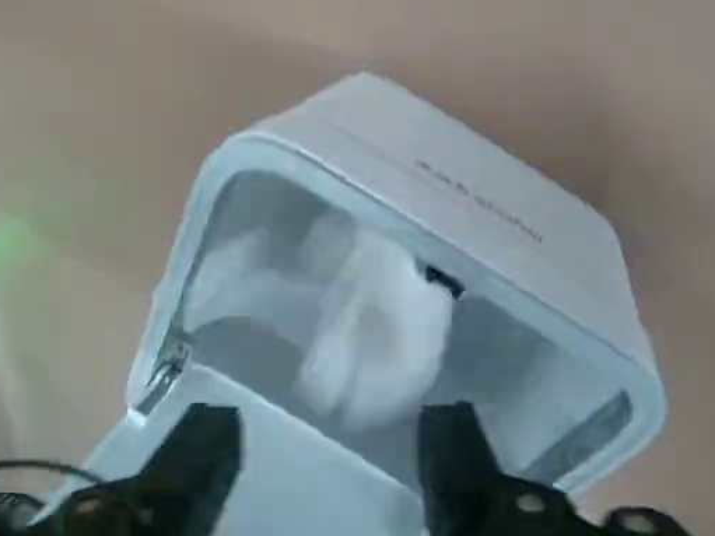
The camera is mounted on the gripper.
Prompt: I want the one farther from the camera, pixel (44, 486) or pixel (497, 205).
Response: The more distant is pixel (44, 486).

Prompt: Could you check which is nearer to the camera, pixel (160, 28) or the open bin at (475, 220)?
Response: The open bin at (475, 220), it seems.

Prompt: Check whether the distance from the camera to pixel (178, 287) exceeds 100 mm. Yes or no?
Response: Yes.

